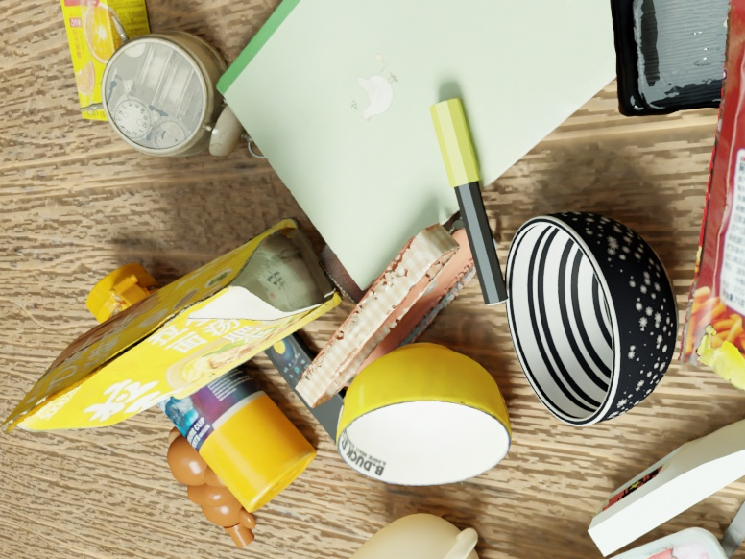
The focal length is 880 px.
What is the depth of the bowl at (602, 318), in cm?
50.3
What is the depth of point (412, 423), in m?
0.572
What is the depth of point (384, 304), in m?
0.585
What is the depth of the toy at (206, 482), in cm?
81.6
